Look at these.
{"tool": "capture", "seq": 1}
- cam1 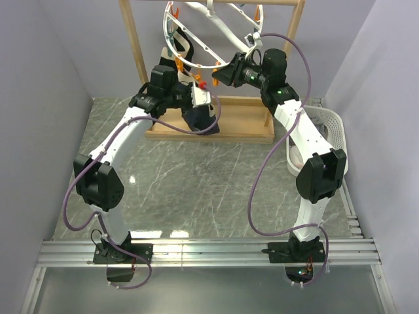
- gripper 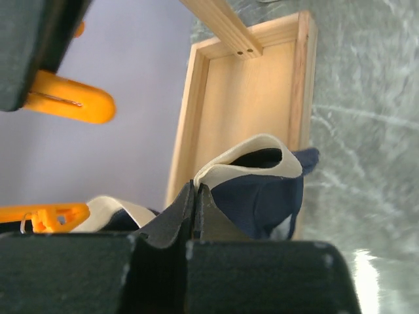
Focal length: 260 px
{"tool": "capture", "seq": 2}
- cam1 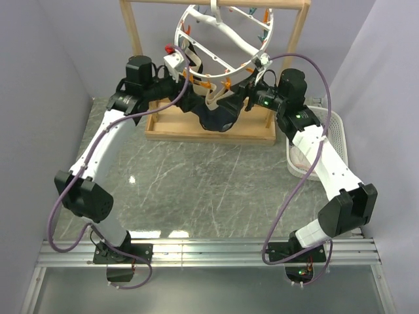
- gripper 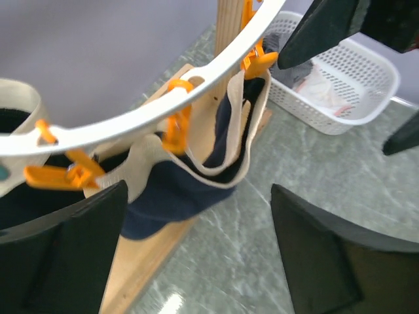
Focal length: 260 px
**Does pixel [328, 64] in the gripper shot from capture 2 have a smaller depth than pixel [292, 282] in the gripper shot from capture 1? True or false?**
False

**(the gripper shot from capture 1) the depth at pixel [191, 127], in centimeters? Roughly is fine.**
51 centimetres

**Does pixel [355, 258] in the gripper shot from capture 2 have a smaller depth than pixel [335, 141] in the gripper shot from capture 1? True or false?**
True

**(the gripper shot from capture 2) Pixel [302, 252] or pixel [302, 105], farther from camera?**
Pixel [302, 105]

